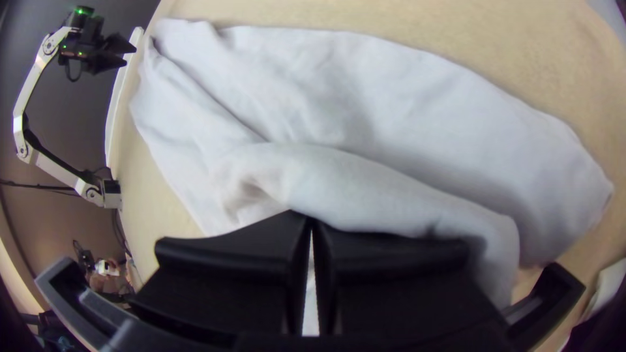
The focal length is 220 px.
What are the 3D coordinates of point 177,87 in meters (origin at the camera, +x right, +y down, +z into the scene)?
(-0.141, -0.065, 0.195)

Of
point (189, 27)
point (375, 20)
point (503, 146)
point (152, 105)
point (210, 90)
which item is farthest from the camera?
point (152, 105)

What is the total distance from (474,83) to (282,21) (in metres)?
0.146

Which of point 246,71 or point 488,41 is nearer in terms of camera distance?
point 488,41

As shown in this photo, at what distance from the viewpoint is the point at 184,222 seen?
218 millimetres

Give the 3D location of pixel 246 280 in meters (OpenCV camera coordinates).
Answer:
(-0.013, 0.025, 0.036)

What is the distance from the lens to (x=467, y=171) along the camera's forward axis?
8.4cm

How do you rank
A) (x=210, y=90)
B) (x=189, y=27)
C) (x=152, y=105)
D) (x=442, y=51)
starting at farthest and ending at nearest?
(x=152, y=105) > (x=189, y=27) > (x=210, y=90) > (x=442, y=51)

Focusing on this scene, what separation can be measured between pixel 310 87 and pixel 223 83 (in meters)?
0.082

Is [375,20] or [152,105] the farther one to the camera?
[152,105]

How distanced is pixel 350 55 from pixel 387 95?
30mm

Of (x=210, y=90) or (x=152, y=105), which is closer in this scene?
(x=210, y=90)

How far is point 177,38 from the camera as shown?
0.238 m

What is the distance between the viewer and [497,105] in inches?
3.14

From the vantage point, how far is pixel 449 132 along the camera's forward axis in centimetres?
8.9

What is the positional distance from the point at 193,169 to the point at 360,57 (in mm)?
166

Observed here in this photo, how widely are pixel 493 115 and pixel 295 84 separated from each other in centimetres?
10.5

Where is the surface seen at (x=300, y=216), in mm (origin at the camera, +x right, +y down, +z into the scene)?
(-5, 25, 82)

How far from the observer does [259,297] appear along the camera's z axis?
34 millimetres

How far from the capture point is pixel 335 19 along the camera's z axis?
0.135m

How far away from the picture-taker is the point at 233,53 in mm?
145

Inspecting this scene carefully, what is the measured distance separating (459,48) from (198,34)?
0.762 ft

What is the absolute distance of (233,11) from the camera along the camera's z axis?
203mm
